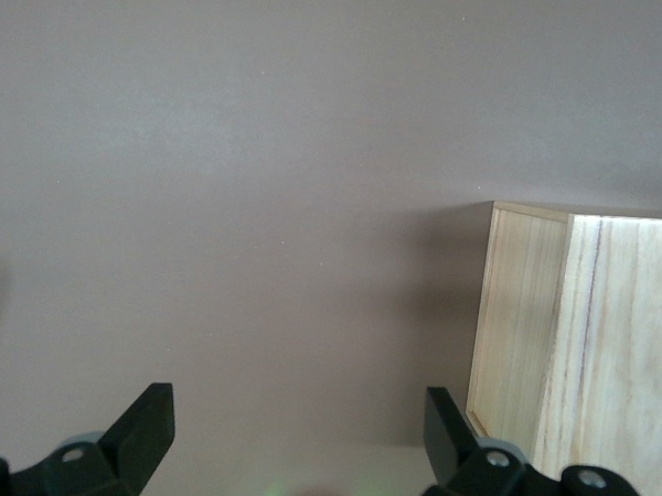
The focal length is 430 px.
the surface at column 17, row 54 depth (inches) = 23.4
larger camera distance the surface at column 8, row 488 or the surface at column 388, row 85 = surface at column 388, row 85
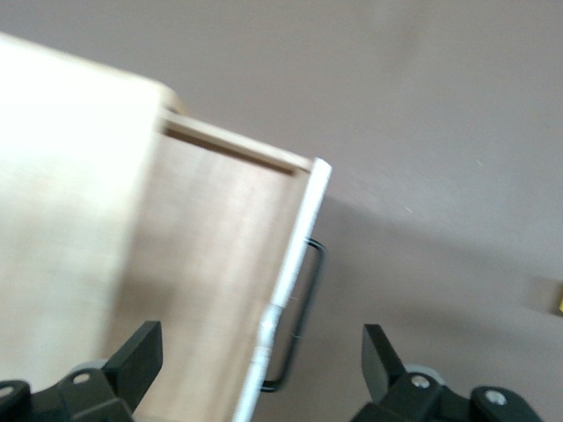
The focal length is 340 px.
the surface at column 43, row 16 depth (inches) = 18.1
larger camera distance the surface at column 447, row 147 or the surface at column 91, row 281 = surface at column 447, row 147
